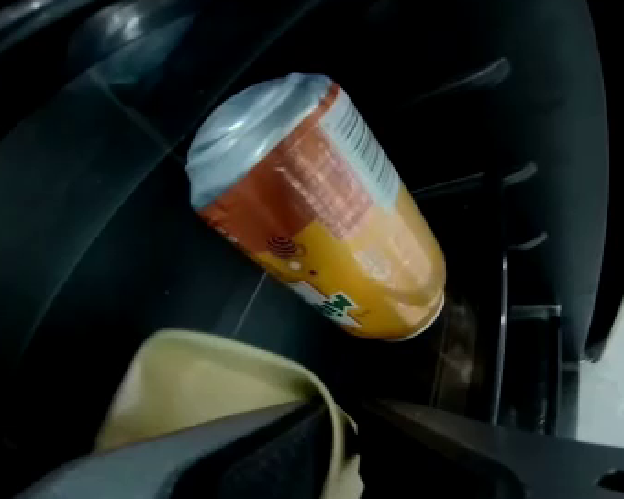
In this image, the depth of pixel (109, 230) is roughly 18.5 centimeters.
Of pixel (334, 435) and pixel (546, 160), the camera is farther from pixel (546, 160).
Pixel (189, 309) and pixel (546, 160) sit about 27.6 centimeters from each other.
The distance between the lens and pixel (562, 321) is 24.6 centimeters.
